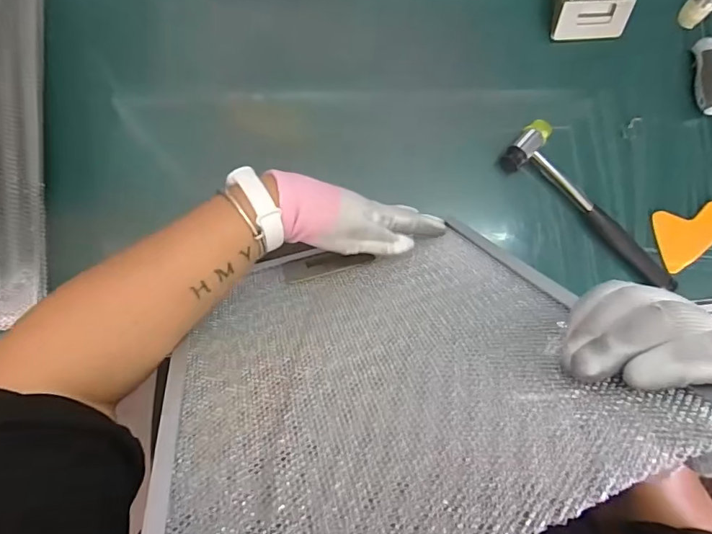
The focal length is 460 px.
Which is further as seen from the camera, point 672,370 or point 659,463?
point 672,370

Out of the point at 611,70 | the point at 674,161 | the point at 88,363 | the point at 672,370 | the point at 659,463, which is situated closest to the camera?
the point at 659,463

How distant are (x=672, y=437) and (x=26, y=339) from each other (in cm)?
35.2

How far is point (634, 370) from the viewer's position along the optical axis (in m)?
0.215

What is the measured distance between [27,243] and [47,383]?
0.193 meters

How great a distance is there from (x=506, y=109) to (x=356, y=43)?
0.927 feet

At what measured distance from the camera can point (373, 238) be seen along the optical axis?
0.384m

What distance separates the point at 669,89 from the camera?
0.693 meters

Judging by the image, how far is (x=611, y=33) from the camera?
20.72 inches

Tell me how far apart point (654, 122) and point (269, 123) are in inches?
24.68

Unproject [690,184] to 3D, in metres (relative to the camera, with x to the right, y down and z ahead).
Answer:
(0.491, -0.120, 0.663)

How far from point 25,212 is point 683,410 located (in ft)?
1.650

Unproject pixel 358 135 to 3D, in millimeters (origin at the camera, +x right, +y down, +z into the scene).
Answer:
(5, -238, 841)

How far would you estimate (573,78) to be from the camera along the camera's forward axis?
861 mm

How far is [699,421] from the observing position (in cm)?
19.0

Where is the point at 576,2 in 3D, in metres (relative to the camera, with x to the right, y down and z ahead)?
(0.236, -0.282, 0.492)

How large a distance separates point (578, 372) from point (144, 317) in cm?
27.2

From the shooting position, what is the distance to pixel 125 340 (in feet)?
1.001

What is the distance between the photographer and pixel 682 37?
0.672m

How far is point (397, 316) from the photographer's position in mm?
344

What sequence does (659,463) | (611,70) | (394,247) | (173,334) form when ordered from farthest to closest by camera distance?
(611,70) → (394,247) → (173,334) → (659,463)

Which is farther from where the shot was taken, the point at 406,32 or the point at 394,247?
the point at 406,32

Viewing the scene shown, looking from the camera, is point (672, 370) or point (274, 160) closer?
point (672, 370)
